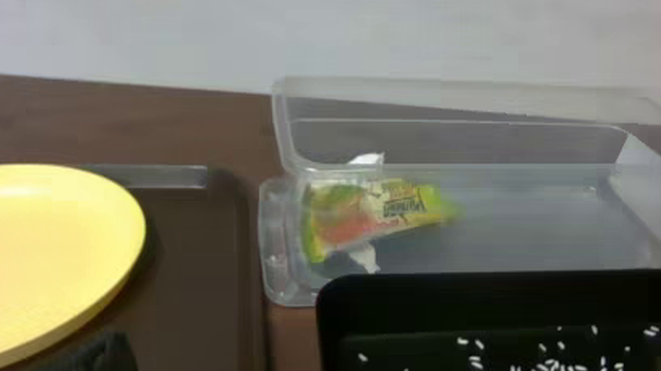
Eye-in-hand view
In the actual world, the point at (378, 332) is how far from the point at (38, 226)? Roughly is fine. Say it as you would aloud.
Nine inches
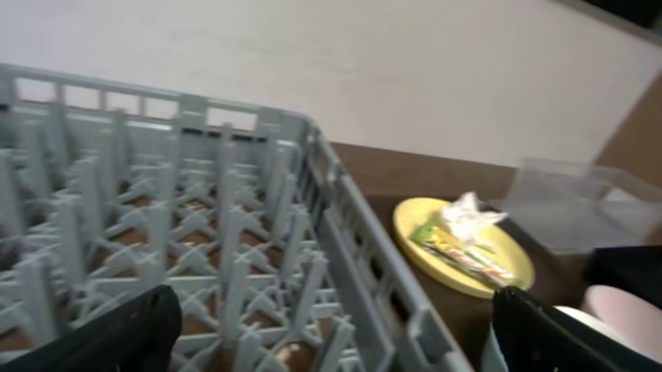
In the actual world, the point at (250, 341) is how far from the point at (32, 173)? Roughly is fine. Say it as you would aloud.
Eleven inches
